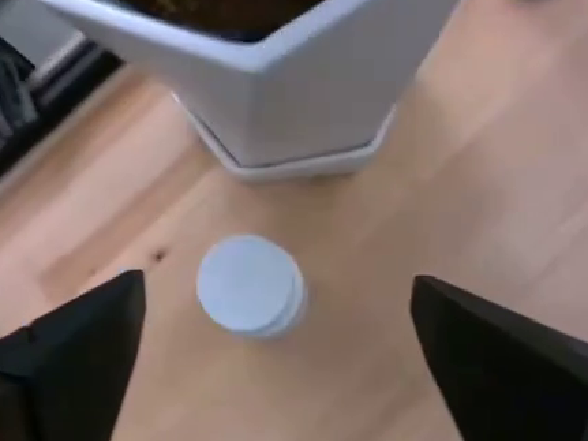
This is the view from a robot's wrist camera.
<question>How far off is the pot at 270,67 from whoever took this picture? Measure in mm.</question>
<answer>112mm</answer>
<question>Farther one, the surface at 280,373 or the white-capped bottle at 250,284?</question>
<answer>The surface at 280,373</answer>
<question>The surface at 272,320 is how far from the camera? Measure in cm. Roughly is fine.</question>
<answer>16cm</answer>
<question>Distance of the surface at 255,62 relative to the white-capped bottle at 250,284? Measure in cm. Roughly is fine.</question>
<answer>9cm</answer>
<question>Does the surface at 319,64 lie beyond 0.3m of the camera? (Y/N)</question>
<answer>N</answer>
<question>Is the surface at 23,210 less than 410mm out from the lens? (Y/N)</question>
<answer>Y</answer>
